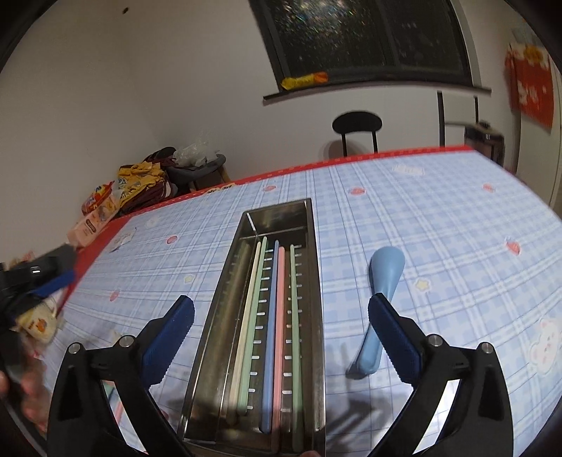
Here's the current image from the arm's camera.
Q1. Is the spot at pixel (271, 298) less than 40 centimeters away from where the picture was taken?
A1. yes

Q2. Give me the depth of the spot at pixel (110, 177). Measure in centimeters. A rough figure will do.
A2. approximately 81 centimeters

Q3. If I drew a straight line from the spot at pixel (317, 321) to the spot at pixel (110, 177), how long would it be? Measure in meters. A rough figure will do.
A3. approximately 1.16 meters

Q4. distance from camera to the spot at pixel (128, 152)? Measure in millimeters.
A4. approximately 929 millimeters

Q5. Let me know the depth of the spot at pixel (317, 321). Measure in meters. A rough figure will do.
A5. approximately 0.14 meters

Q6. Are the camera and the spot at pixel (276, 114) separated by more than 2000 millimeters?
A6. no

